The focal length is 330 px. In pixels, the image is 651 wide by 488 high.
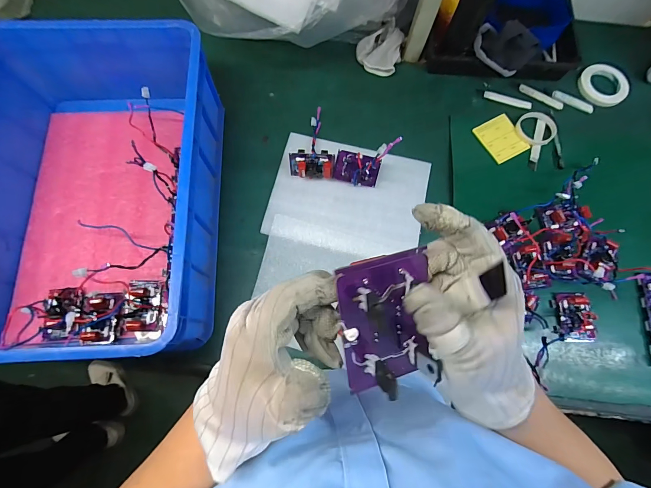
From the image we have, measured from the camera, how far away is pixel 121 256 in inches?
27.22

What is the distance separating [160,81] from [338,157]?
1.395ft

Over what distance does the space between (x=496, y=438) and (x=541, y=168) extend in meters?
0.735

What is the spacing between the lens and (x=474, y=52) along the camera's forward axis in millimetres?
798

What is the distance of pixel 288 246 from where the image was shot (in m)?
0.706

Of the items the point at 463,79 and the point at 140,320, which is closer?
the point at 140,320

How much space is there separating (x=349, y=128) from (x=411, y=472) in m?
0.736

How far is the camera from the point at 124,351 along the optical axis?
460 mm

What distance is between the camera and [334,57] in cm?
86.5

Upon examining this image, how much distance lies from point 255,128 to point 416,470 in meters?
0.766

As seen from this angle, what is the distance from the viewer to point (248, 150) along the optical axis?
79.3cm

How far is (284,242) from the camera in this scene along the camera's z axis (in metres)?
0.707

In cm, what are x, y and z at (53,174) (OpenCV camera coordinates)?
(-60.7, -15.6, 73.4)

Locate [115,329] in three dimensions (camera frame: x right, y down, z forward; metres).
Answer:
(-0.405, 0.164, 0.634)

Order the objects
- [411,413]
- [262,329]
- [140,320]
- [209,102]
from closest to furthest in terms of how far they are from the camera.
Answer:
[262,329]
[411,413]
[140,320]
[209,102]

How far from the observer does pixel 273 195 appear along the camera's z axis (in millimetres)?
742

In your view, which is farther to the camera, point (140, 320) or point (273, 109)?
point (273, 109)

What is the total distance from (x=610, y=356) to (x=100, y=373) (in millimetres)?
1569

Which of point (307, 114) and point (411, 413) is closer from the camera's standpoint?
point (411, 413)

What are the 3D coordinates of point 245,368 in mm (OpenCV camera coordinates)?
(-45, 70, 185)

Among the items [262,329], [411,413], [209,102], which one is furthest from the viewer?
[209,102]

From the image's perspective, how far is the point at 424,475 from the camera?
8.39 inches

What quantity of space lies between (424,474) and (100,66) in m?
0.910
